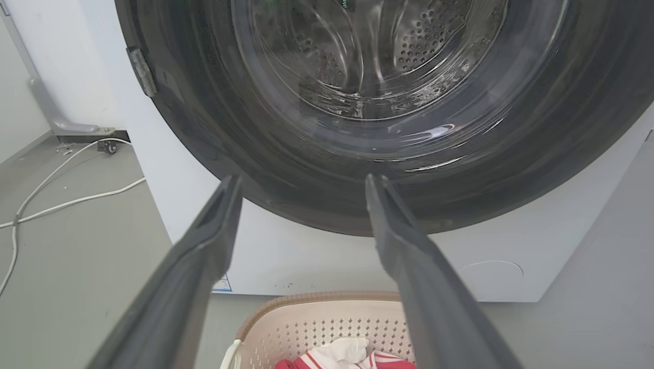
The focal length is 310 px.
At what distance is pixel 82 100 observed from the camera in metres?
0.977

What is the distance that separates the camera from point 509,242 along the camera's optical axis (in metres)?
0.465

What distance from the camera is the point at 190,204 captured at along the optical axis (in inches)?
17.05

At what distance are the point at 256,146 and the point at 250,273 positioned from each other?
10.70 inches

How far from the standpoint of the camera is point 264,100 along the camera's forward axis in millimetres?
342

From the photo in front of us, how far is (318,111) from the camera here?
37.9cm

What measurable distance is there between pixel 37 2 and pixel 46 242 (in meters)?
0.682

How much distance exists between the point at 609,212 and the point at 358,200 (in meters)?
0.763

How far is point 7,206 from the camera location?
816 mm

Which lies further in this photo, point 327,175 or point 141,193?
point 141,193

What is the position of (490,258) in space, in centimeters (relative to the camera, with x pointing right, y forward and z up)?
(24.5, 48.8, -11.1)

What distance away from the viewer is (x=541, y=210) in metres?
0.424

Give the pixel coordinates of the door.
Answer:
(403, 71)

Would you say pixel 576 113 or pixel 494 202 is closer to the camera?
pixel 576 113

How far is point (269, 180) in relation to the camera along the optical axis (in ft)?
1.185

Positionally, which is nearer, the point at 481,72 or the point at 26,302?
the point at 481,72

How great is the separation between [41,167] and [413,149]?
1.210 m

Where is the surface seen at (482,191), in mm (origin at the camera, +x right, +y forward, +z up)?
(173, 359, -7)
